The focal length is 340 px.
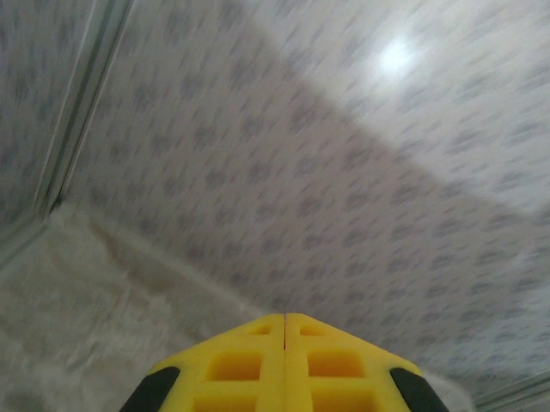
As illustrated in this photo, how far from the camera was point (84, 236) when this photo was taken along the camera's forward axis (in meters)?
0.655

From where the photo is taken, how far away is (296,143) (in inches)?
22.64

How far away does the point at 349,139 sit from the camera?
1.839ft

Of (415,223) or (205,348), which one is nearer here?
(205,348)

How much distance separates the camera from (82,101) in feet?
1.806

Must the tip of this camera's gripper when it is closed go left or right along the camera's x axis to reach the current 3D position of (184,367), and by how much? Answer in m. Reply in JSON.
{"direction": "left", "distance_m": 0.019}

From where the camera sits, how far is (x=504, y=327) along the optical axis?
2.505ft

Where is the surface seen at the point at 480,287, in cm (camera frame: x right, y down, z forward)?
(42.5, 17.0, 70.5)

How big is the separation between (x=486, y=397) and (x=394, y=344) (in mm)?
337

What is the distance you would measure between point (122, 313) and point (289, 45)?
0.530 metres

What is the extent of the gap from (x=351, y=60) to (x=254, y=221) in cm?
34.5

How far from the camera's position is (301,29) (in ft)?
1.567

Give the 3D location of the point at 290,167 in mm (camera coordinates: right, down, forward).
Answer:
(21, -69, 602)

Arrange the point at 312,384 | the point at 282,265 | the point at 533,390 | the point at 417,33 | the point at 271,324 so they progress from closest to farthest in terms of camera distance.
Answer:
the point at 312,384 → the point at 271,324 → the point at 417,33 → the point at 282,265 → the point at 533,390

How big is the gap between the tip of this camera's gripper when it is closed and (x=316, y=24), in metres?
0.480

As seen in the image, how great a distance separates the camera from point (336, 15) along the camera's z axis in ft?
1.519

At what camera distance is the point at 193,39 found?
501mm

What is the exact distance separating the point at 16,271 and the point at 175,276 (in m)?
0.275

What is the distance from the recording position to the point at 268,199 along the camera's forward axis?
645 mm

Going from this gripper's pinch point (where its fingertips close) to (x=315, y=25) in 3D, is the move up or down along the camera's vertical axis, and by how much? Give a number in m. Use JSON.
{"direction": "up", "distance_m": 0.291}

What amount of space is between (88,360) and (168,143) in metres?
0.375

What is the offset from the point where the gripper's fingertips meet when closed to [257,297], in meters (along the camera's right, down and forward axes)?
(-0.053, 0.180, 0.704)

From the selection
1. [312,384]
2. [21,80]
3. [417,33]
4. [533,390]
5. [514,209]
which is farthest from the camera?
[533,390]

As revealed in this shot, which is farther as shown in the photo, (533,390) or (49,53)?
(533,390)

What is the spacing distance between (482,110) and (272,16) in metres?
0.344

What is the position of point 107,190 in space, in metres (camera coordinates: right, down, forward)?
(-0.346, -0.032, 0.677)

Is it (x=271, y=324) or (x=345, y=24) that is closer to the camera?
(x=271, y=324)
